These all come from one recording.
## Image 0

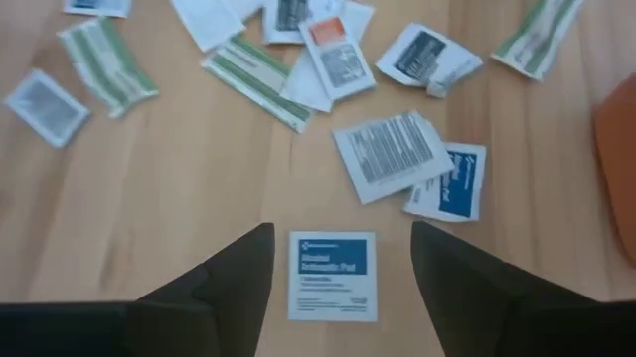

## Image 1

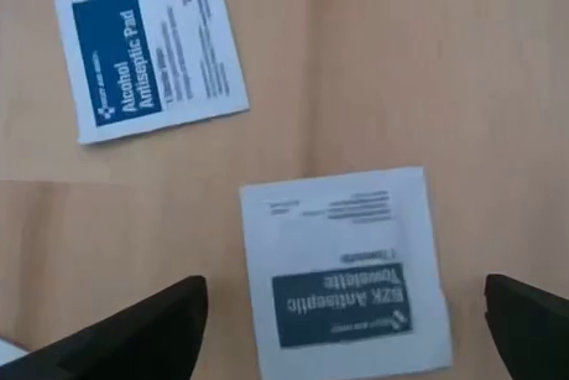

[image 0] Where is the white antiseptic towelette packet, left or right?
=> right
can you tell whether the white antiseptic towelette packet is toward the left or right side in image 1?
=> left
